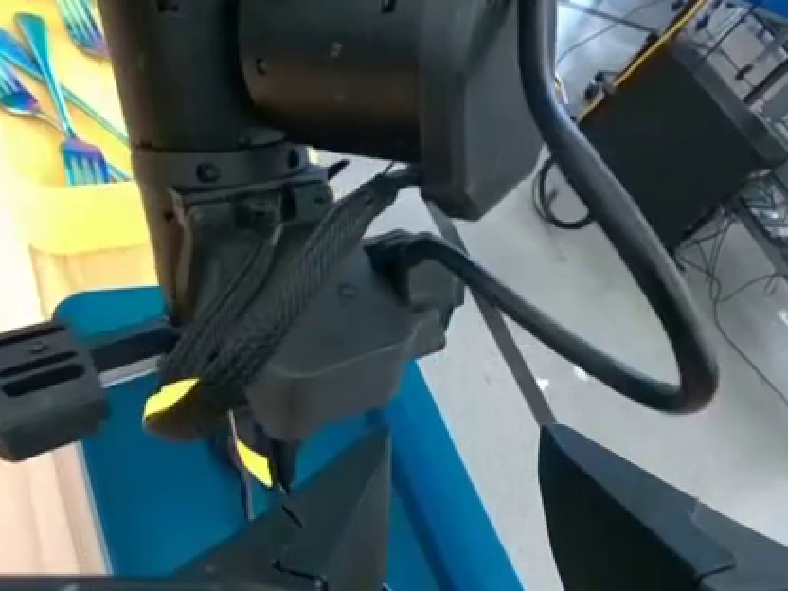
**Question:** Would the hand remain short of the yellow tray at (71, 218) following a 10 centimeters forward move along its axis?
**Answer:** yes

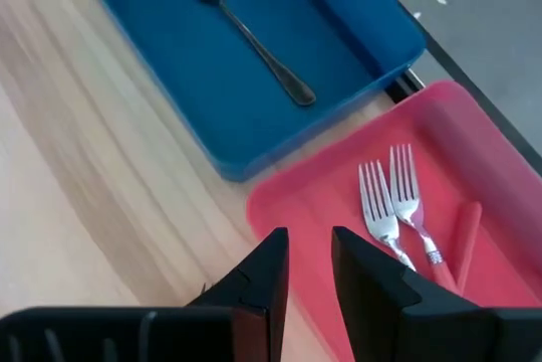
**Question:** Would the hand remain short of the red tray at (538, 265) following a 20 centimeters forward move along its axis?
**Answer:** no

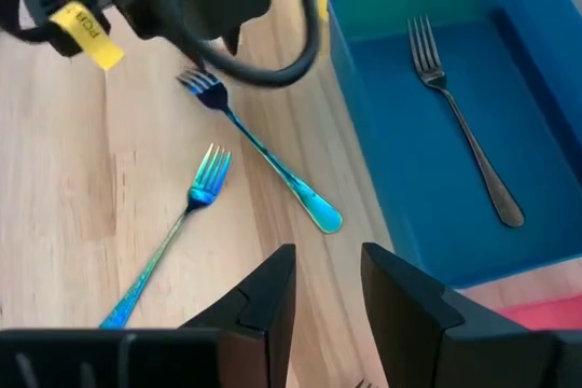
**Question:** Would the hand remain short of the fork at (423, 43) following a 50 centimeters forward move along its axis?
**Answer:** no

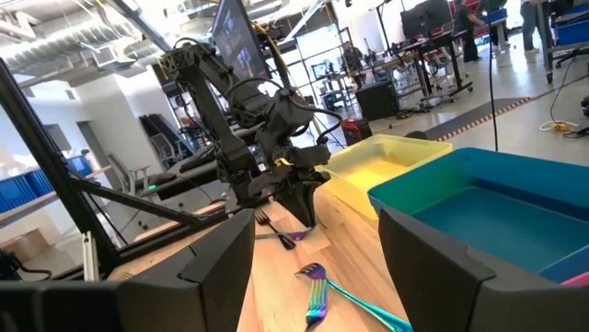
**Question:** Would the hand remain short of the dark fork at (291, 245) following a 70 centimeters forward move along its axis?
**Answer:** no

